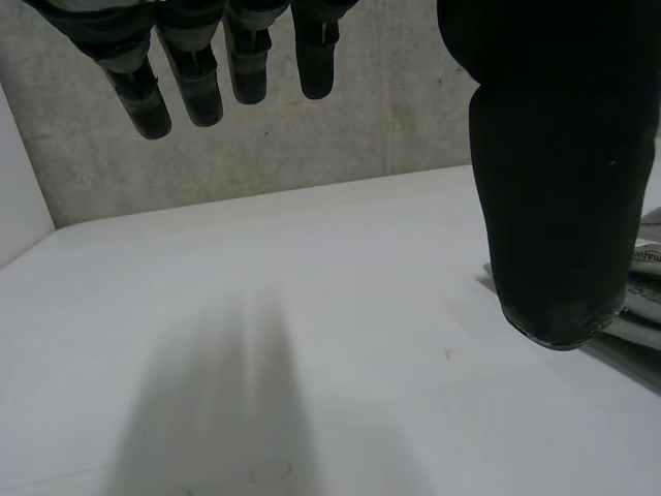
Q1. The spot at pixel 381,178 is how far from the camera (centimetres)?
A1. 73.1 centimetres

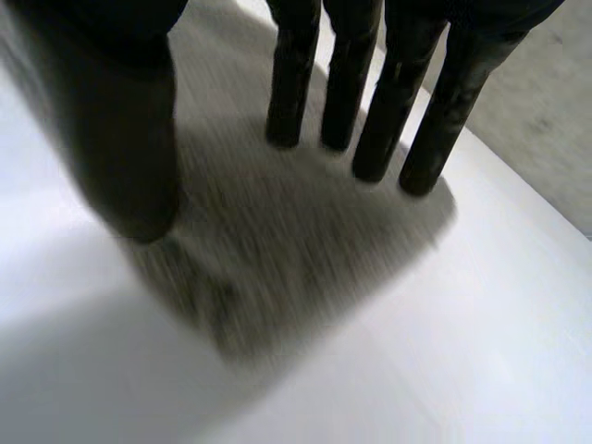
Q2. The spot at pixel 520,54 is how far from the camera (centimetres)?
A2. 55.3 centimetres

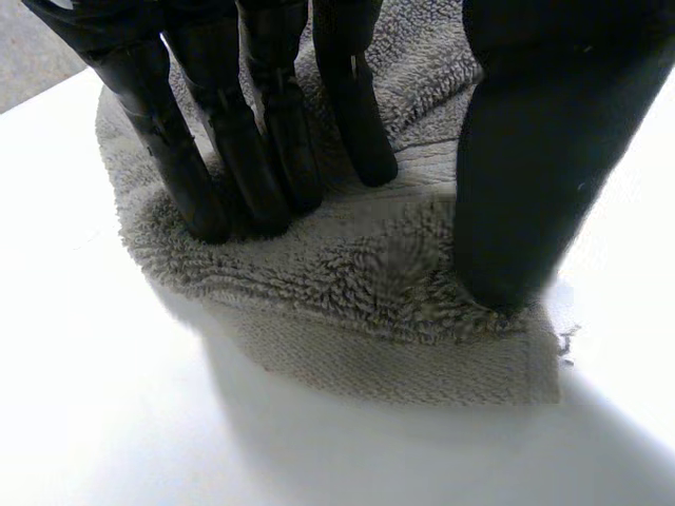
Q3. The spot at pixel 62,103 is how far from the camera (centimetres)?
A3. 49.4 centimetres

